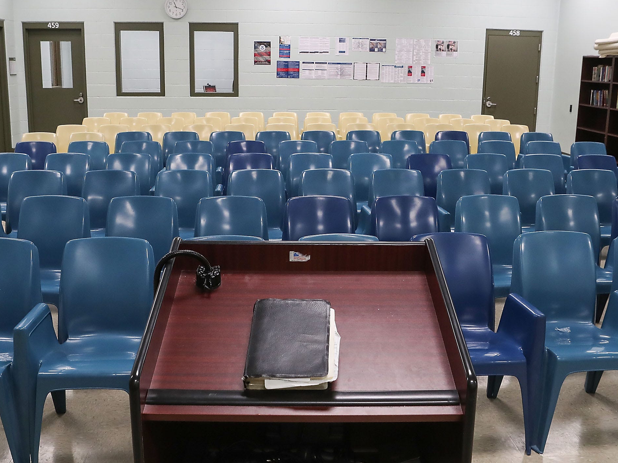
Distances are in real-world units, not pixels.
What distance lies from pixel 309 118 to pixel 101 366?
687 centimetres

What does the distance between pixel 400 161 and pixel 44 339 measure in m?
4.50

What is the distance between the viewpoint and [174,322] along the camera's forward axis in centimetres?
163

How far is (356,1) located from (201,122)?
396cm

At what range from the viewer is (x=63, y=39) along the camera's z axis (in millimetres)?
10939

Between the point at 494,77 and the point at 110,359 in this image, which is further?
the point at 494,77

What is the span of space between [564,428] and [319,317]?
2034mm

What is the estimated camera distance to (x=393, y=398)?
55.3 inches

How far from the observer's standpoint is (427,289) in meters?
1.79

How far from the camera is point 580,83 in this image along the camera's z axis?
1035 centimetres

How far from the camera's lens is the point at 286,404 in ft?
4.57

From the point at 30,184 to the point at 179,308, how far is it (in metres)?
3.52

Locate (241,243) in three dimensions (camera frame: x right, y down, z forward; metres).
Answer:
(-0.18, 0.03, 1.81)

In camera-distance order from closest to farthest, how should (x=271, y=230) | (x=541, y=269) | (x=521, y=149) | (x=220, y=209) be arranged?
(x=541, y=269), (x=220, y=209), (x=271, y=230), (x=521, y=149)

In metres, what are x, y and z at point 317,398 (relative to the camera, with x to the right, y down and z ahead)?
(0.02, 0.35, 1.39)

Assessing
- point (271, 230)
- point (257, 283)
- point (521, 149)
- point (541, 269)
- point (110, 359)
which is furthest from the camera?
point (521, 149)

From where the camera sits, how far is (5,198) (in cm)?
548

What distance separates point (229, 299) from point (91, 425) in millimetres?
1682

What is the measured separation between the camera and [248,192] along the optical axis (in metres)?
4.76

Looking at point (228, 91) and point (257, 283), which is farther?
point (228, 91)

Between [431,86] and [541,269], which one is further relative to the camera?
[431,86]

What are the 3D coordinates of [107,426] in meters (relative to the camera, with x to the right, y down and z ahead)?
(-0.91, 0.88, 3.02)

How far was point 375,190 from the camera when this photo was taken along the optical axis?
485 centimetres
